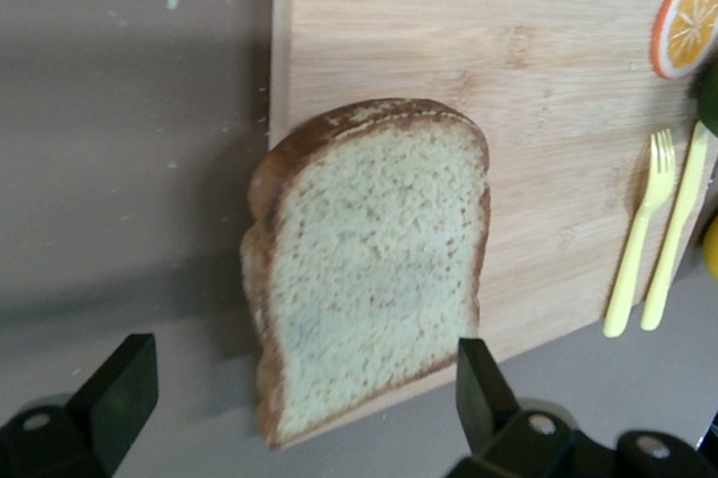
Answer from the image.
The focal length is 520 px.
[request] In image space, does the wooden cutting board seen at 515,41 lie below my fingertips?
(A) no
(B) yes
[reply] A
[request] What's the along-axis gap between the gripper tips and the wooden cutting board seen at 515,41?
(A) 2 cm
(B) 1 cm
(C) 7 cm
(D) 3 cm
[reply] C
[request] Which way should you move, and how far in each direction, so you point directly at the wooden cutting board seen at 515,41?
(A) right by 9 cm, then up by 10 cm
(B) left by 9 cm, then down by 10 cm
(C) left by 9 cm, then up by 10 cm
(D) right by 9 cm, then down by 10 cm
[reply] A
